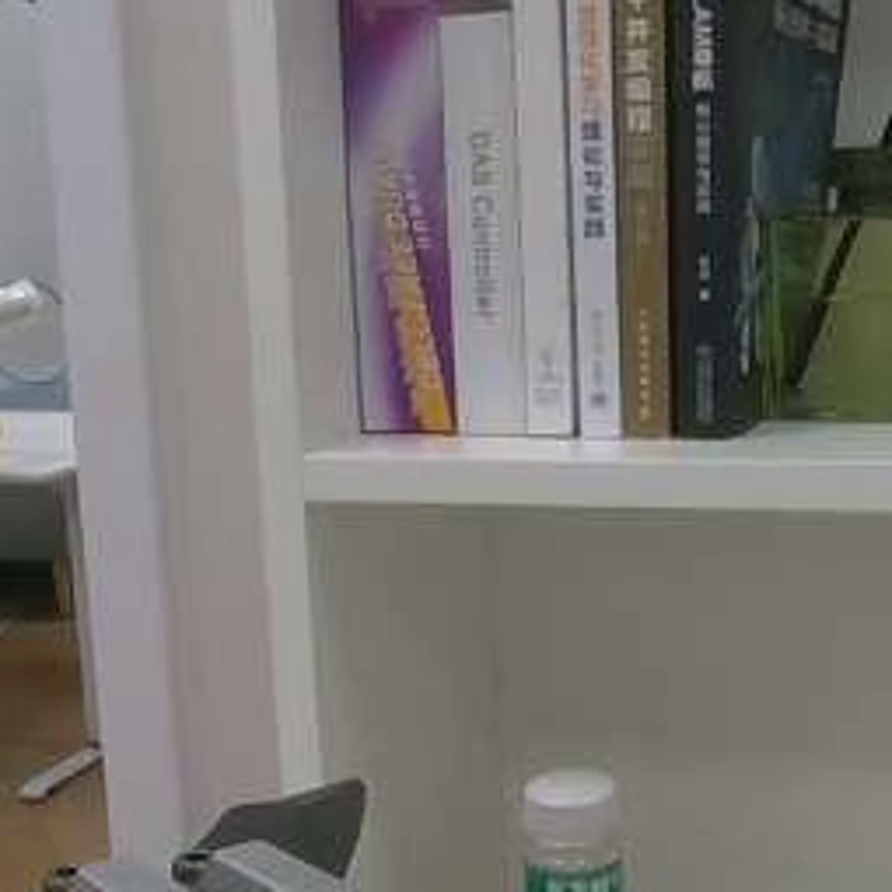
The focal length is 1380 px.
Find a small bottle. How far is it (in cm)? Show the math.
Pixel: (568, 813)
Edges: (527, 850), (621, 846)
Apparent size = sqrt((621 - 527)^2 + (850 - 846)^2) = 94 px
Physical size: about 3.9 cm
Distance = focal length * physical size / apparent size = 1380 * 3.9 / 94 = 57.3 cm
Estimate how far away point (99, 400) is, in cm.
81.3
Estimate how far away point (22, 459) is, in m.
3.111
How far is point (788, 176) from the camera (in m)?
0.622
